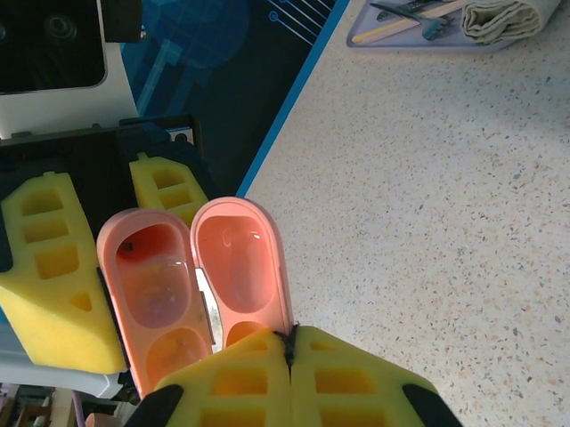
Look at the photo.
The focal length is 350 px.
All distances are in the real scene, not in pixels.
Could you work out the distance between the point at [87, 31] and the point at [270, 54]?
around 0.609 m
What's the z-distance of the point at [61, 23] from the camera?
around 0.123 m
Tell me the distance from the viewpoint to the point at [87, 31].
around 0.128 m
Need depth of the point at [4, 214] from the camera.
around 0.099 m
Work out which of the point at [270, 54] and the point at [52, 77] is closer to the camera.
the point at [52, 77]
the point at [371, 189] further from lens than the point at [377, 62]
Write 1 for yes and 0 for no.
0
